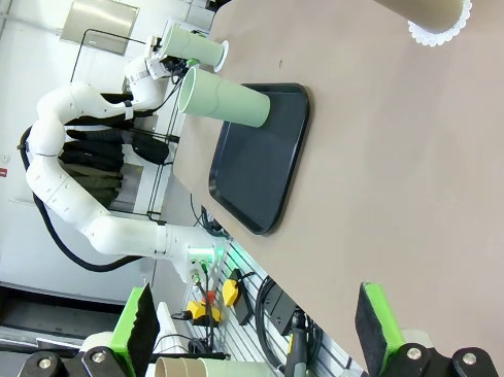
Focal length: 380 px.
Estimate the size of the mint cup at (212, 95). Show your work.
Real size ≈ 17.1 cm
Opposite edges: (182, 87), (268, 111)
Apparent size = √((268 − 182)² + (111 − 87)²) = 89 px
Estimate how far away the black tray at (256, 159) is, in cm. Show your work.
Real size ≈ 26.4 cm
Opposite edges: (237, 218), (277, 84)
Apparent size = √((277 − 237)² + (218 − 84)²) = 140 px
Distance = focal length × real size / apparent size = 380 × 26.4 / 140 = 71.7 cm
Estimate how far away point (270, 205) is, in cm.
63.2
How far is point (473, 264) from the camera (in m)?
0.294
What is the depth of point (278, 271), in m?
0.576
